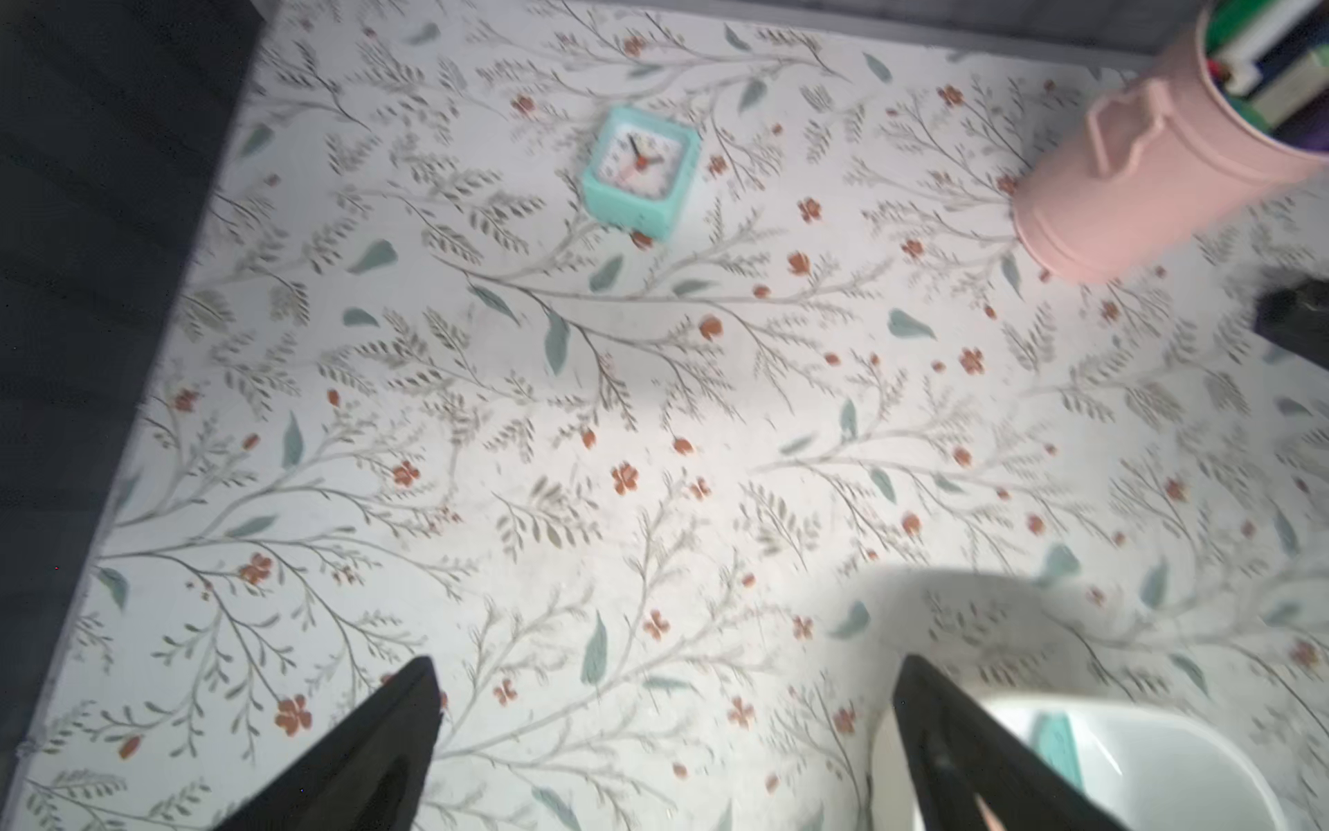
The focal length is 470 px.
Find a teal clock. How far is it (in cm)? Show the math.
Pixel: (644, 160)
Opposite edges: (592, 156), (687, 189)
Size in the image = √((687 - 592)² + (189 - 156)²) = 101 px
Physical size ≈ 6.4 cm
Distance = focal length × physical size / size in the image = 470 × 6.4 / 101 = 29.8 cm
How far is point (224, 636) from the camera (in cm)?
25.0
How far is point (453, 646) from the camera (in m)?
0.254
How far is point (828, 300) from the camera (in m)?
0.309
